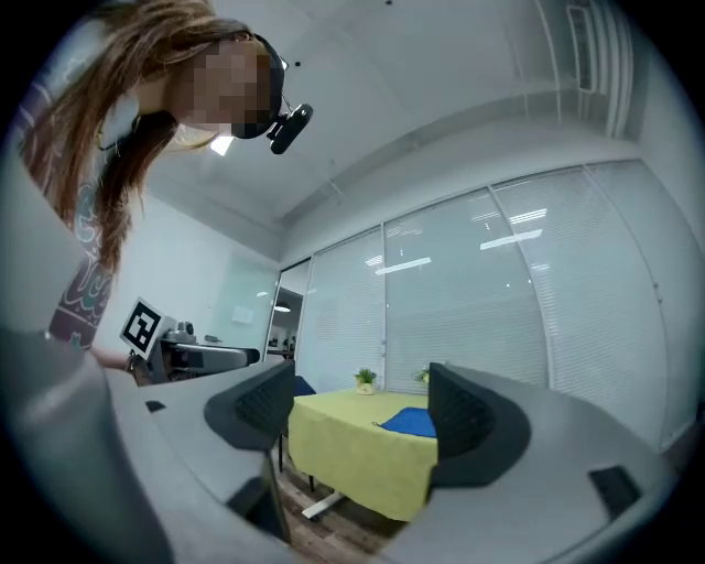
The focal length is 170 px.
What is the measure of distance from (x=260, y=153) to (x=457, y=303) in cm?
292.1

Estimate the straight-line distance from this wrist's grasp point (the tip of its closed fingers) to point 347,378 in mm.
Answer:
1401

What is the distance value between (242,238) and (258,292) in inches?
35.20

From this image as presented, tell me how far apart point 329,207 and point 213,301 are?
213.9 cm

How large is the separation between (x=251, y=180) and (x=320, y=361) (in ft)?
9.23

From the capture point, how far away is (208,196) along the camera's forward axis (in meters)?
1.89

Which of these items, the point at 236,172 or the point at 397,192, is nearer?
the point at 397,192

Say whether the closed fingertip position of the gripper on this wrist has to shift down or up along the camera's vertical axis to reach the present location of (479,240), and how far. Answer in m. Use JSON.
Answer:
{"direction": "up", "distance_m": 0.362}

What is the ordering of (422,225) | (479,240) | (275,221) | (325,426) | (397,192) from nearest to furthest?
(325,426) → (479,240) → (422,225) → (397,192) → (275,221)

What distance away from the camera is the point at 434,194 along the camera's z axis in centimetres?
141.8

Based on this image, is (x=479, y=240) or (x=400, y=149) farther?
(x=400, y=149)

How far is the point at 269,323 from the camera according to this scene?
236.2cm

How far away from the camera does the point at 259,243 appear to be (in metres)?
2.52

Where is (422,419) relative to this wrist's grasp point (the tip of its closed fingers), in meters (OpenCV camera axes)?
(0.283, 0.510, 0.435)

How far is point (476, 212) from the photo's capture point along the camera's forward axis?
3.683 ft

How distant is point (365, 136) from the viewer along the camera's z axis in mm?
1656

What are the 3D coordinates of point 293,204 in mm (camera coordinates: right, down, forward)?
(-1040, -1318, 2570)

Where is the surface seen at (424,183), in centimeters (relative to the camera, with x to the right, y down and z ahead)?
(73.5, -104.6, 153.6)

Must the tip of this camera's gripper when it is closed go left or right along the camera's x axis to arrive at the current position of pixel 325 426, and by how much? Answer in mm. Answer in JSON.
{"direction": "left", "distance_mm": 122}

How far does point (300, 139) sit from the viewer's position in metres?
1.69

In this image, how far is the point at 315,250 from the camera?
7.277 ft

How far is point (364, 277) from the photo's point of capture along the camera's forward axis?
1.59 m

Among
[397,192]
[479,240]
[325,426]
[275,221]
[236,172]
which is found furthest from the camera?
[275,221]

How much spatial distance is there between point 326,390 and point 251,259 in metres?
2.16

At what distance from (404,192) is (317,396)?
6.564 feet

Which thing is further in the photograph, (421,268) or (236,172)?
(236,172)

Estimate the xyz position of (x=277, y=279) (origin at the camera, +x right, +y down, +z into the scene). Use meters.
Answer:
(-1.317, -0.050, 2.655)
